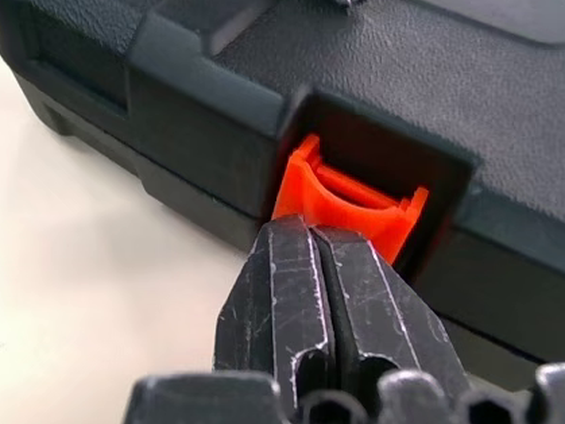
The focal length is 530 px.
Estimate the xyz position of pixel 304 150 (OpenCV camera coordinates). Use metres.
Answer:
(0.004, -0.012, 0.109)

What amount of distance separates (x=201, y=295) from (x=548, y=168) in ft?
0.289

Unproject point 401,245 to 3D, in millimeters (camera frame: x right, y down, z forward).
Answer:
(22, 6, 101)

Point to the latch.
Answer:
[345,207]

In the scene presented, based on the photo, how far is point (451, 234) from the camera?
0.097 m

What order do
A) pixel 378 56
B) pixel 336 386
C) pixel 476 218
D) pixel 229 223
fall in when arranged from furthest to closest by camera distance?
1. pixel 229 223
2. pixel 378 56
3. pixel 476 218
4. pixel 336 386

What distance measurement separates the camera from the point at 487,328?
0.105 m

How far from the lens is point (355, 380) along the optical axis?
0.203 ft

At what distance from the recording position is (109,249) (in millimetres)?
148

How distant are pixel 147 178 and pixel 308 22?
0.061m

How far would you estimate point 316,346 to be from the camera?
0.061 m

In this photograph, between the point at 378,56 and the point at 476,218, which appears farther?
the point at 378,56

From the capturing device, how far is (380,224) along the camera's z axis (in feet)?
0.329

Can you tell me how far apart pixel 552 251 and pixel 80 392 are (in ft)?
0.349

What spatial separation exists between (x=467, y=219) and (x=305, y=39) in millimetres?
52

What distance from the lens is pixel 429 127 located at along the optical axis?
0.103 meters

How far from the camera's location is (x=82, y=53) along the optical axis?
0.127m
